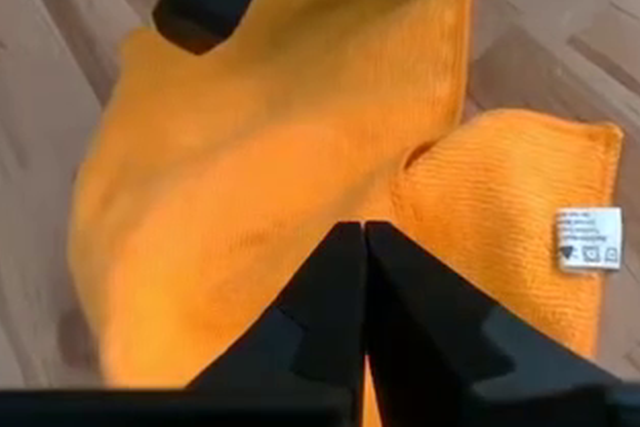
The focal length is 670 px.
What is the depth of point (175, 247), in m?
0.28
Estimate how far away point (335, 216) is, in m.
0.27
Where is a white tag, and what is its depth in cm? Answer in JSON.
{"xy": [585, 237], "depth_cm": 22.4}
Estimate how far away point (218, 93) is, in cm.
31.8
